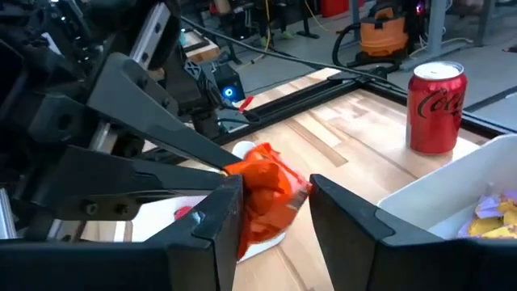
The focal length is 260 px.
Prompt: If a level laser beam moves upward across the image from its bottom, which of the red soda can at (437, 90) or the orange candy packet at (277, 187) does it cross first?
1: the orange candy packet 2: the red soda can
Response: 1: the orange candy packet

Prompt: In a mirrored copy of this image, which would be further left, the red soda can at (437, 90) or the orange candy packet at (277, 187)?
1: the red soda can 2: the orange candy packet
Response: 1: the red soda can

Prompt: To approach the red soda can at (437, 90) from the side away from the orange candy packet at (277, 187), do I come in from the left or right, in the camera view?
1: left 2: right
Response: 2: right

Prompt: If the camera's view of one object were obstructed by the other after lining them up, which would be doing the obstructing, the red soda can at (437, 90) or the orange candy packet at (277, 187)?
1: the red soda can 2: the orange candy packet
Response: 2: the orange candy packet

